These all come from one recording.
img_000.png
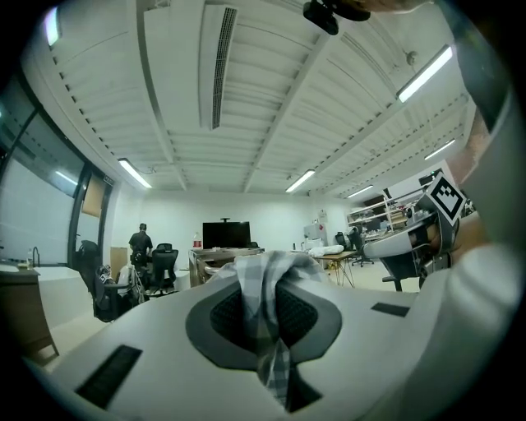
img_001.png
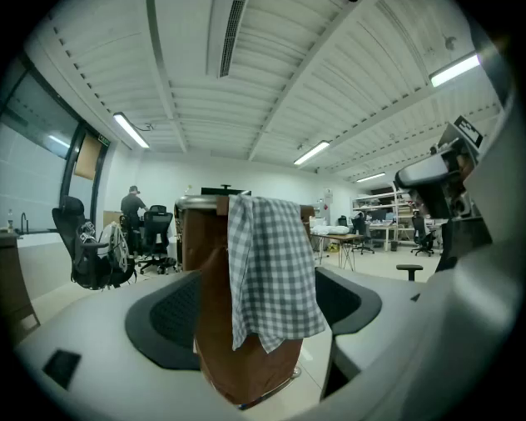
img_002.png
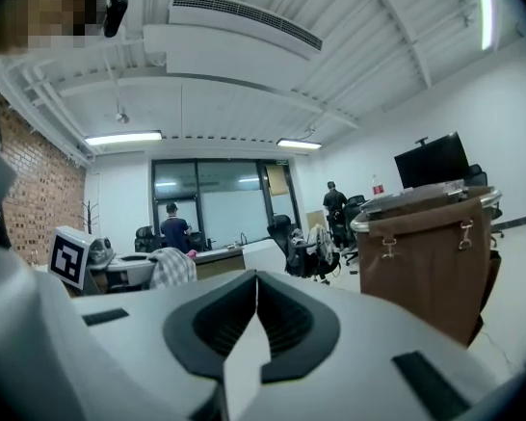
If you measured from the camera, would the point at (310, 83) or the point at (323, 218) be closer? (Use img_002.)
the point at (310, 83)
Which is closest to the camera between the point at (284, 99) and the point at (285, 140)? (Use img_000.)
the point at (284, 99)
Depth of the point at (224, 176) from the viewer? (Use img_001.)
~3.37 meters
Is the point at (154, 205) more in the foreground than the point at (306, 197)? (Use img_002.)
yes
